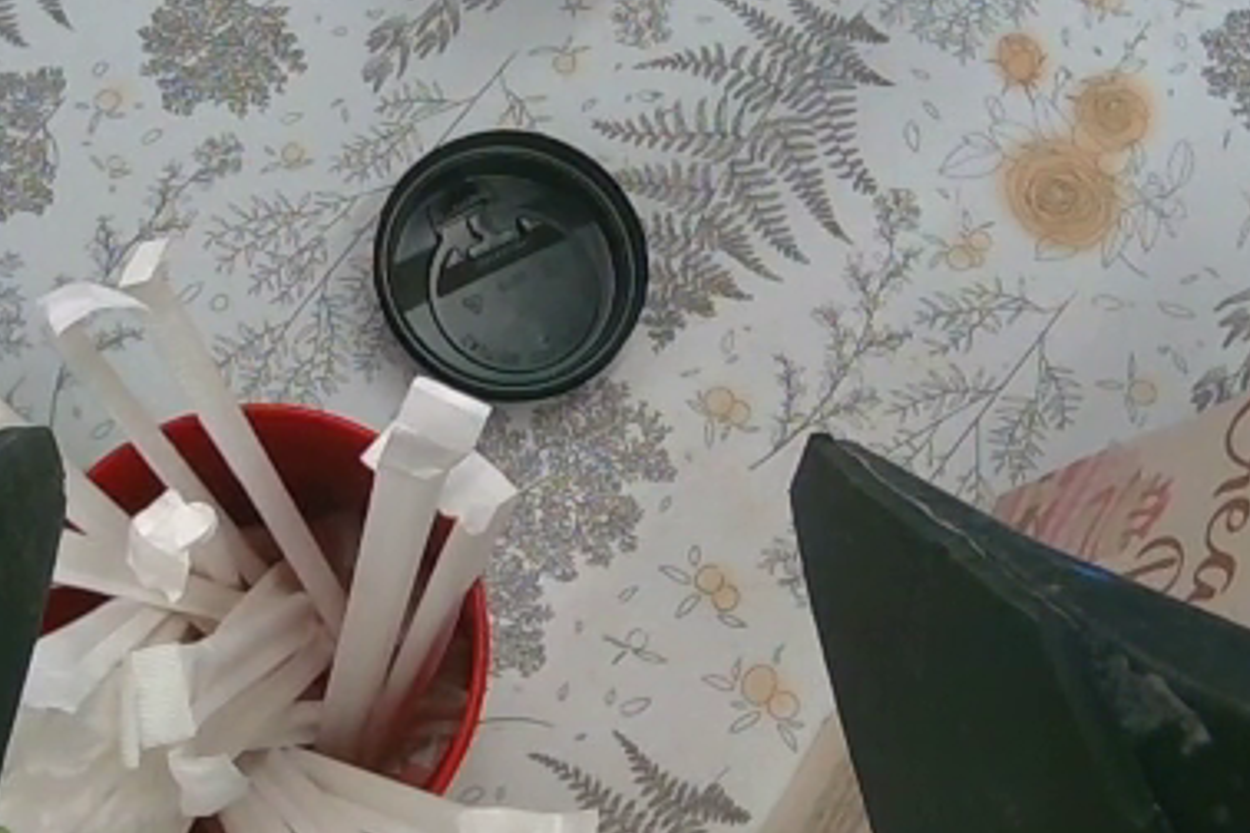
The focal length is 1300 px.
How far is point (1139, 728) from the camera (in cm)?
7.8
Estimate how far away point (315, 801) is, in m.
0.252
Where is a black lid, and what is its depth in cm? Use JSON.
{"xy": [514, 272], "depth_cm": 44.4}
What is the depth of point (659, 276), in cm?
46.3
